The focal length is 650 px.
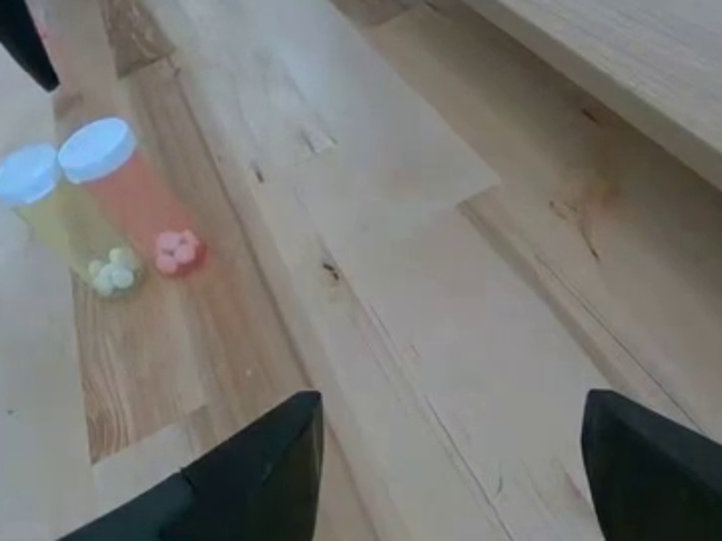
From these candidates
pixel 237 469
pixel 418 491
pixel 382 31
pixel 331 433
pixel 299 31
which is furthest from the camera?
pixel 299 31

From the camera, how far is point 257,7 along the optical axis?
41.8 cm

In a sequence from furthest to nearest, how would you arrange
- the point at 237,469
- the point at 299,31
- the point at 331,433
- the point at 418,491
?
1. the point at 299,31
2. the point at 331,433
3. the point at 418,491
4. the point at 237,469

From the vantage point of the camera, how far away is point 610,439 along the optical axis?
3.57 inches

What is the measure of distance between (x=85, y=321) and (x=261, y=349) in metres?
0.088

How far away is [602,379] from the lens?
182 mm

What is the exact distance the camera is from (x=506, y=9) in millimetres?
240

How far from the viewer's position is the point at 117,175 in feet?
0.756

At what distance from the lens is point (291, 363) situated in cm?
22.2

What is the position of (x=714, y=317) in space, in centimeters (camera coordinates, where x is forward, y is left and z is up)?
(18.3, -10.3, -1.4)

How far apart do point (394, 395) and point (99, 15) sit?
422 mm

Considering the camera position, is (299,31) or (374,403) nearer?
(374,403)

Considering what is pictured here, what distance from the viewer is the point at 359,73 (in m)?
0.331

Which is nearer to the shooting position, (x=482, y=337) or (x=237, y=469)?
(x=237, y=469)

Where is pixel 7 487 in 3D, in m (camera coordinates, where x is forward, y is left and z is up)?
(0.227, 0.122, -0.076)

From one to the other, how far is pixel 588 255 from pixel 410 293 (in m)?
0.061

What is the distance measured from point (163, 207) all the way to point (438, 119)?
12.1 cm

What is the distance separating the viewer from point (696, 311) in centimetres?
18.6

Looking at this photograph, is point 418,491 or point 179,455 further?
point 179,455

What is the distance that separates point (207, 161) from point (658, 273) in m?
0.214

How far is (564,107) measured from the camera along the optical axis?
0.872ft

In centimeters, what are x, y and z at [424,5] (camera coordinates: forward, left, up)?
(35.6, -3.5, 14.3)

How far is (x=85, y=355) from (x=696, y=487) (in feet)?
0.785
